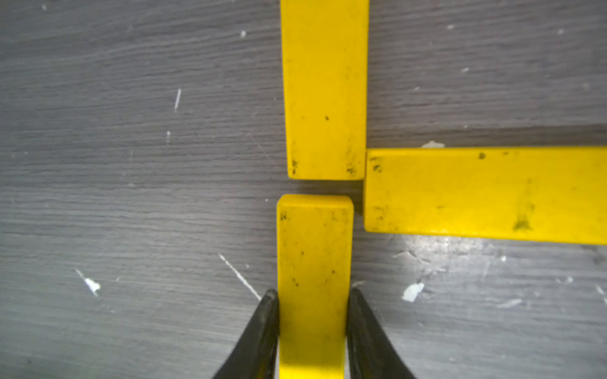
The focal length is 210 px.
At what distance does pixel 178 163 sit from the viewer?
0.104 metres

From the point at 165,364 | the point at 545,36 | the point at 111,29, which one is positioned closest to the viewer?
the point at 545,36

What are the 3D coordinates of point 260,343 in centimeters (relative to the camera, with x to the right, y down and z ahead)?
(-1.5, 4.9, 7.0)

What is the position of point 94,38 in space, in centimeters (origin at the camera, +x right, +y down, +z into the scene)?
(-10.0, -6.4, 9.9)

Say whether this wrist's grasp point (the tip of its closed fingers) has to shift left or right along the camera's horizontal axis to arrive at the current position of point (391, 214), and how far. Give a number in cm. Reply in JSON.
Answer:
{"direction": "right", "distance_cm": 3.0}

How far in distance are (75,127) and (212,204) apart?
0.084 meters

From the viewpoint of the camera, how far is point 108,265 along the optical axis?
12.5 centimetres

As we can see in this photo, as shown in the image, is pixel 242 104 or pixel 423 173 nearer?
pixel 423 173

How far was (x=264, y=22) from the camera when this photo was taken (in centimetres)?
8.5

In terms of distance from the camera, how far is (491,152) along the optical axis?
0.068 metres

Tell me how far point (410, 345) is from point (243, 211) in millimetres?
99

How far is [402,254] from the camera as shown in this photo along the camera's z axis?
0.093 metres

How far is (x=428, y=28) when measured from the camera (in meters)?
0.076

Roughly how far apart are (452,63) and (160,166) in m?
0.134

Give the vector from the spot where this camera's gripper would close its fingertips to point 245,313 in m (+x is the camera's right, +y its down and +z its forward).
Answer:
(-0.033, 0.015, 0.019)

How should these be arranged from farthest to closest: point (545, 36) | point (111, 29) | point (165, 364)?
1. point (165, 364)
2. point (111, 29)
3. point (545, 36)

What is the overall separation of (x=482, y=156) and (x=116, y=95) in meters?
0.157

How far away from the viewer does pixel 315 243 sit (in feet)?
0.245

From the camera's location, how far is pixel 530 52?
0.072 m

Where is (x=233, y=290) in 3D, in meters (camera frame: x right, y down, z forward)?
(-0.039, 0.053, 0.113)

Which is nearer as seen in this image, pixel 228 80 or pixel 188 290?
pixel 228 80

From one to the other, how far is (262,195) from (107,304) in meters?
0.126

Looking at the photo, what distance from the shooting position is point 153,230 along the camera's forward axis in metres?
0.114

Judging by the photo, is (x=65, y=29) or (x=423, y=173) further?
(x=65, y=29)

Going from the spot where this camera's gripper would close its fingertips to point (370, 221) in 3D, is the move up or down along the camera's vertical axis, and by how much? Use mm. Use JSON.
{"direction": "up", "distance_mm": 37}

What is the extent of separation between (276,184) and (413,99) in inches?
2.54

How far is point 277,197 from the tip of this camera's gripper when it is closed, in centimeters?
4.7
